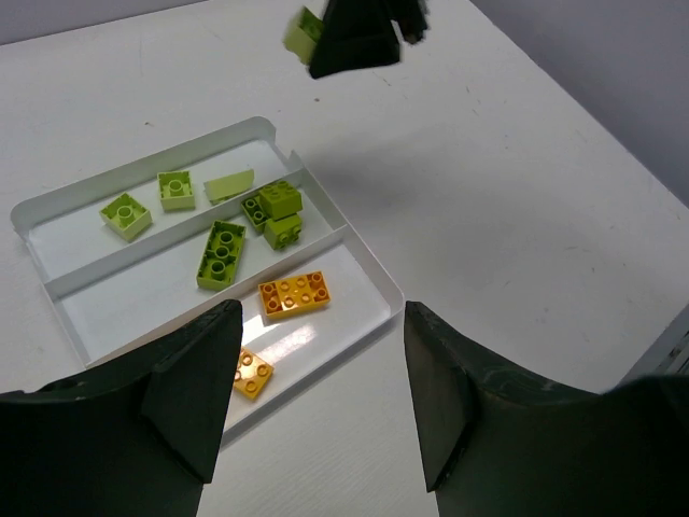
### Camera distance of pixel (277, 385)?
Roughly 37.9cm from the viewpoint.

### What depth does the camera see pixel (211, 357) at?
Pixel (211, 357) sits about 11.4cm away.

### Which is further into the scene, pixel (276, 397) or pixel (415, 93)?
I think pixel (415, 93).

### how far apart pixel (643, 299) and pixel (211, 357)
It comes to 57.7cm.

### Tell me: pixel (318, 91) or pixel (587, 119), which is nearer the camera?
Pixel (318, 91) is nearer the lens.

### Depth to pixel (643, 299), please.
Around 51.6cm.

